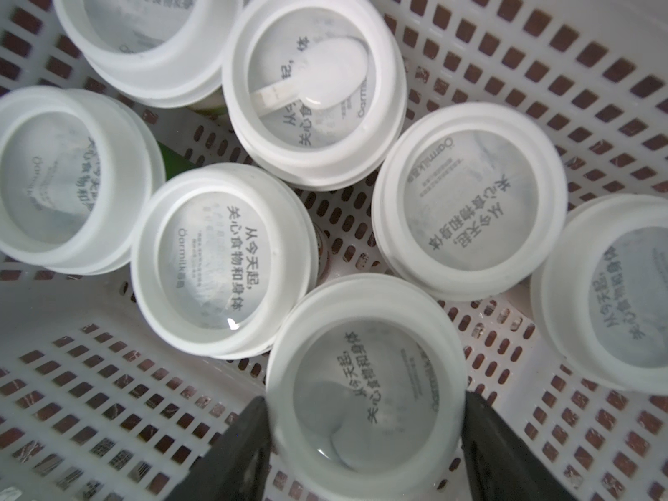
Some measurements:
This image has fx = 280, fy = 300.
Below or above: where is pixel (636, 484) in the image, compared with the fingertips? below
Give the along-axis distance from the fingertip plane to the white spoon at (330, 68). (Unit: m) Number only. 0.062
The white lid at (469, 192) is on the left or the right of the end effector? right
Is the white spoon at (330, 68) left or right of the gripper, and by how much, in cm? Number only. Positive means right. -1.6
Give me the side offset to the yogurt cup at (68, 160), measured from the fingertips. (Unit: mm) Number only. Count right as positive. -124
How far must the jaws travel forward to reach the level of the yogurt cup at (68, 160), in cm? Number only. 5.4
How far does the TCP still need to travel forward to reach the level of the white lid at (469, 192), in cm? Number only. 4.4
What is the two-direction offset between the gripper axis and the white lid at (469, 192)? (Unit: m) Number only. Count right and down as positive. [0.038, -0.057]
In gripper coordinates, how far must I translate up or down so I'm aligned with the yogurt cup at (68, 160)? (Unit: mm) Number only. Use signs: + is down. -65
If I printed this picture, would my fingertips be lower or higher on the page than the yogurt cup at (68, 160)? lower
